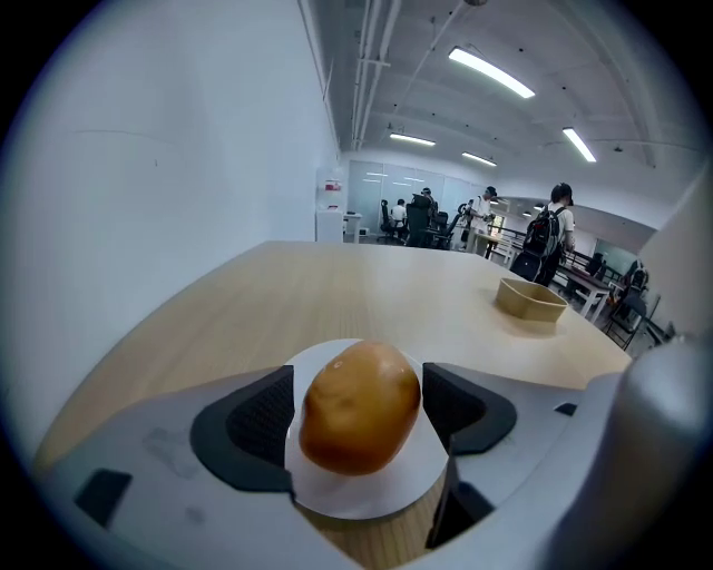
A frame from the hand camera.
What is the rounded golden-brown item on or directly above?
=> It is on or directly above a white plate.
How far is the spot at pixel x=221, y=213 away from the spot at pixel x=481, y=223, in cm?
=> 336.8 centimeters
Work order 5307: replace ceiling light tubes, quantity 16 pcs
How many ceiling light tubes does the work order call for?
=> The work order calls for 16 pcs.
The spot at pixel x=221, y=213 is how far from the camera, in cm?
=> 35.0 centimeters
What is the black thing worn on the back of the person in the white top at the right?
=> It is a backpack.
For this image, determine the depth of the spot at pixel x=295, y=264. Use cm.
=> 40.6 centimeters
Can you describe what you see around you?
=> My gripper's jaws are on either side of a rounded, golden-brown item over a white plate on a light wooden table. A tan, open container sits further along the table, beside a white wall. Behind it is a bright room with ceiling lights, desks, chairs and several people.
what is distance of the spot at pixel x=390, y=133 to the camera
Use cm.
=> 321.4 centimeters
